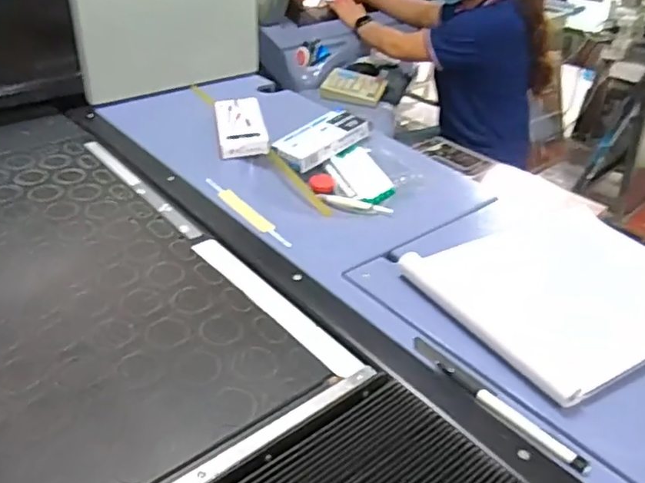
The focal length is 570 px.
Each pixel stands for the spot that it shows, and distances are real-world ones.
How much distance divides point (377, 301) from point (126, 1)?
0.711 meters

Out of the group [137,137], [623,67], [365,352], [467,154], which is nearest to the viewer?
[365,352]

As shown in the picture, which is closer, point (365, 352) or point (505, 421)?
point (505, 421)

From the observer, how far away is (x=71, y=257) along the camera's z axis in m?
0.619

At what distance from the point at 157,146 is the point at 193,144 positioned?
5.6 cm

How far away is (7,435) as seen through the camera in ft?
1.373

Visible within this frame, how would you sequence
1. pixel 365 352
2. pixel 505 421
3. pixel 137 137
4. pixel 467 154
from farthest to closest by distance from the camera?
1. pixel 467 154
2. pixel 137 137
3. pixel 365 352
4. pixel 505 421

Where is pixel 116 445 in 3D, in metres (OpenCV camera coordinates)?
(-0.163, 0.161, 0.427)

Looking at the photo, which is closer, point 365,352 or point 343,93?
point 365,352

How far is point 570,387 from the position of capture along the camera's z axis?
505 millimetres

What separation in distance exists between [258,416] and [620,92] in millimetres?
2471

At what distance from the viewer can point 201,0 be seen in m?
1.036

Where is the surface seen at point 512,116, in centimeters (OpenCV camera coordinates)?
(53.1, -35.4, 168.4)

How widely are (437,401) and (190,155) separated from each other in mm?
540

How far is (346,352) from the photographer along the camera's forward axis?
0.536 metres

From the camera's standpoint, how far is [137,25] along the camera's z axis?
3.227 ft

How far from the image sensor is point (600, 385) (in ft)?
1.680

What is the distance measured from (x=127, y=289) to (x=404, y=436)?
0.315 meters

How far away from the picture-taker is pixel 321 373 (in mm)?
513

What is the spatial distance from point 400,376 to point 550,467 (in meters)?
0.135

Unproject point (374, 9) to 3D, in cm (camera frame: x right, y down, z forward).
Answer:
(16.7, -78.3, 196.7)

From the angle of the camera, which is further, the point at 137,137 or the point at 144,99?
the point at 144,99

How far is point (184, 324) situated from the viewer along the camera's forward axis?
0.545m
